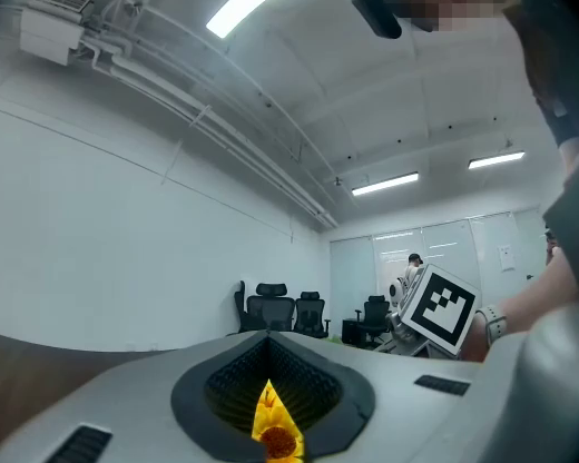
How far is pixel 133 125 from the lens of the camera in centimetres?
121.7

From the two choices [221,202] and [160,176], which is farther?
[221,202]

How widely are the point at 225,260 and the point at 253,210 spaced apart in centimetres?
94.2

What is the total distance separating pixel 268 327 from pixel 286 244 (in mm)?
1747

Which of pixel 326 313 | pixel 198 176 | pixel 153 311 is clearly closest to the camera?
pixel 153 311

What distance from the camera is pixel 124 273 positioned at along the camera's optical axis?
40.52 inches

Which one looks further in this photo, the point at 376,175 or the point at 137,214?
the point at 376,175

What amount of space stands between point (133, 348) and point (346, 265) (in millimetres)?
3957

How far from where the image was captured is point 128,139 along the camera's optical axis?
1183 mm

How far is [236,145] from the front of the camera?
6.241 ft

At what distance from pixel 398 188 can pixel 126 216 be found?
15.923 ft

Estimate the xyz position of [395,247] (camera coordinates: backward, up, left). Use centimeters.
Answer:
(-332.5, -31.7, -228.9)

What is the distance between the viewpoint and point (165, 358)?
0.06 m

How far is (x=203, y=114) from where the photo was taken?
4.703 feet

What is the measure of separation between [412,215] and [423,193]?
0.61 metres

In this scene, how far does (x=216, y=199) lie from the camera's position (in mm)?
2036

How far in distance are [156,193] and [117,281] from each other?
94.6 centimetres

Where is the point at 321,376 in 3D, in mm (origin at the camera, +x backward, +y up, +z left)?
(-60, -64, -16)

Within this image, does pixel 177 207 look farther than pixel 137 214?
Yes

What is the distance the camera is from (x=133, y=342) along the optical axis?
920 mm

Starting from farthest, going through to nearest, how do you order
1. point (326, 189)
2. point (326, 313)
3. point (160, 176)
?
point (326, 189) → point (326, 313) → point (160, 176)

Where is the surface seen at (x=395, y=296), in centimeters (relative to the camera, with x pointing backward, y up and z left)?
(-207.8, -88.5, -151.3)

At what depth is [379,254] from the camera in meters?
3.47
